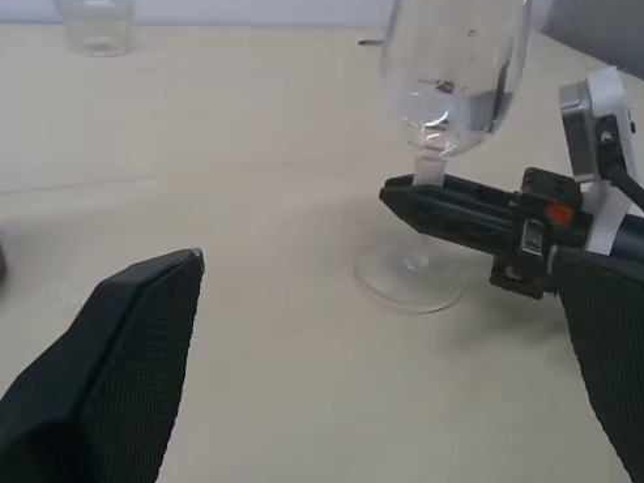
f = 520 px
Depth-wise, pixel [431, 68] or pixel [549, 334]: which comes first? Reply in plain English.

Pretty sure it's pixel [431, 68].

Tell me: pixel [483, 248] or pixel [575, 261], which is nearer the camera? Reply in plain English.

Pixel [575, 261] is closest.

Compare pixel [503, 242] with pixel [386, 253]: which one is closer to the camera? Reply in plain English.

I'd say pixel [503, 242].

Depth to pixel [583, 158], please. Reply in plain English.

It's about 24.3cm away.

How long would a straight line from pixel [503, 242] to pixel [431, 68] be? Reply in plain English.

It's about 9.7cm.

